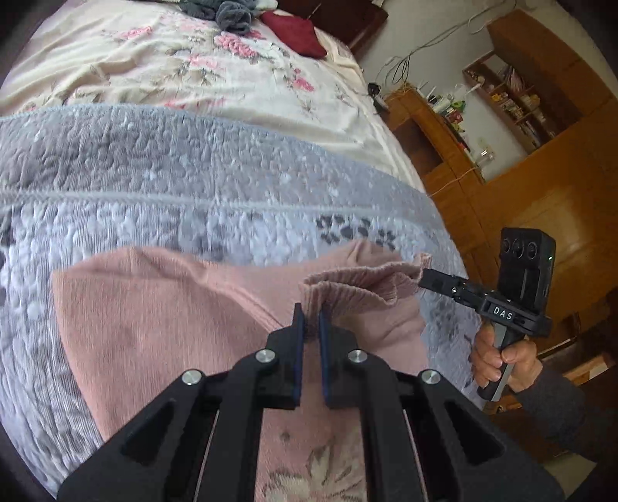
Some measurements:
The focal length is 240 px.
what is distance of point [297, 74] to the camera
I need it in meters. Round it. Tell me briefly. The distance between the lens and point [297, 74] is 0.60 meters.
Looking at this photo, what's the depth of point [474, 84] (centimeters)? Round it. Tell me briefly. In camera coordinates, point [474, 84] has a depth of 151 centimeters.
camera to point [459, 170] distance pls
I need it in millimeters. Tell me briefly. Seen from the camera, point [459, 170] lies at a depth of 1459 millimeters.
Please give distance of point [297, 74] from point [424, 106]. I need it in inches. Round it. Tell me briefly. The Euclidean distance from point [297, 74] to point [424, 106] measures 64 inches.
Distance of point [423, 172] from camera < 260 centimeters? yes
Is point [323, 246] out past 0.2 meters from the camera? yes
